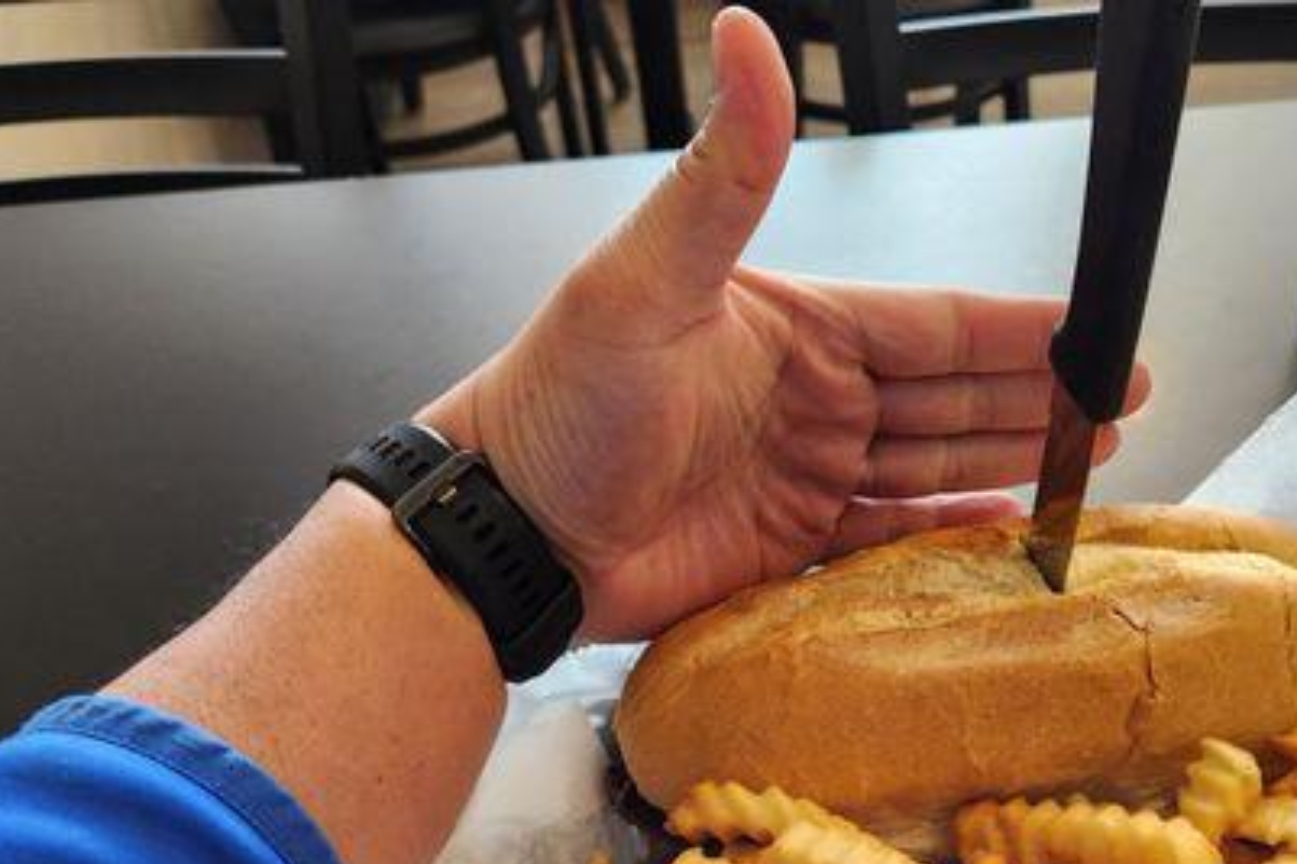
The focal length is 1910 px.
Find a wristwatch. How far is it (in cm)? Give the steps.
Location: (473, 542)
Edges: (380, 435), (567, 648)
Size in pixels = √((567 - 380)² + (648 - 435)²) = 283 px
Real size ≈ 7.3 cm
Distance from the camera = focal length × real size / size in pixels = 1910 × 7.3 / 283 = 49.3 cm
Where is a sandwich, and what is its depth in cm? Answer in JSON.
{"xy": [1023, 668], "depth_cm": 46.6}
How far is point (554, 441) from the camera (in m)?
0.50
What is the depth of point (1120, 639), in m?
0.47
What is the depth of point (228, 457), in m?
0.60
